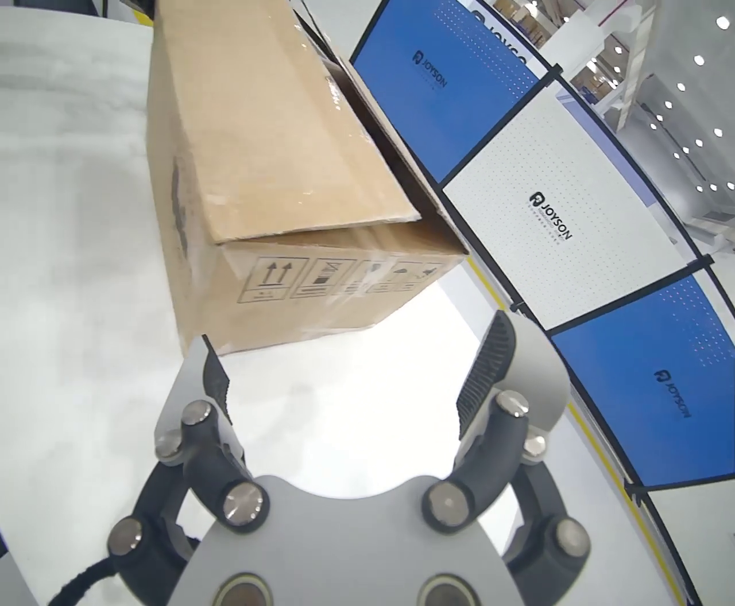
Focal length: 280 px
Judge whether the spot at <497, 144> lies more than 1000 mm away from the camera.
Yes
Work out how far the spot at <287, 352> is from the camera's viewpoint. Use millimetres. A rough figure will do.
Approx. 316 mm
camera-to-spot at <588, 268> minus camera-to-spot at <143, 559>? Use millimetres. A rough figure will do.
Approx. 1857 mm
Guess how far the spot at <155, 422> is from the lens. Use millimetres. A rough figure will do.
Approx. 229 mm
Tell me the distance between the camera and the spot at <633, 242>. Use millimetres. A rough figure will do.
Approx. 1692 mm
Using depth, how far is the spot at <338, 485> from the spot at <633, 242>? Use millimetres. A rough figure will do.
Approx. 2388 mm
